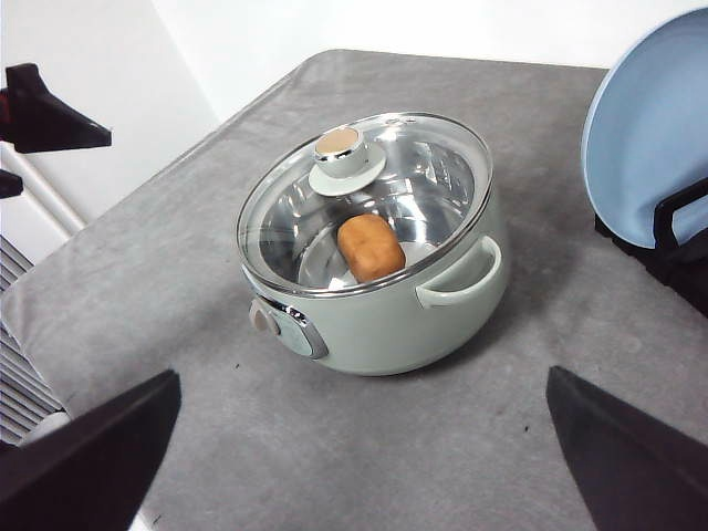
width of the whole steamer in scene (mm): 227
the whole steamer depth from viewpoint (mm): 398
